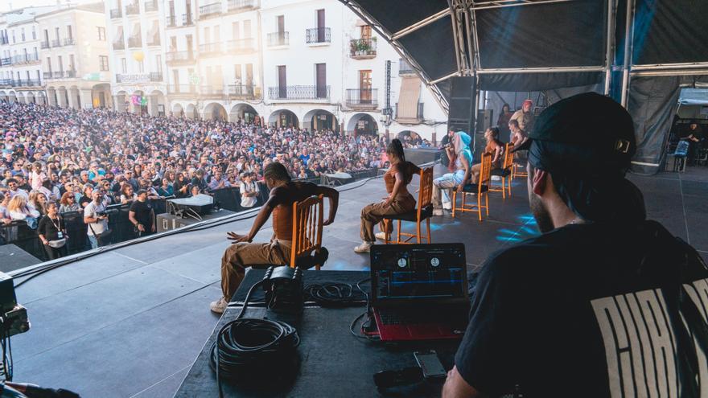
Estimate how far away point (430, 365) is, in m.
1.361
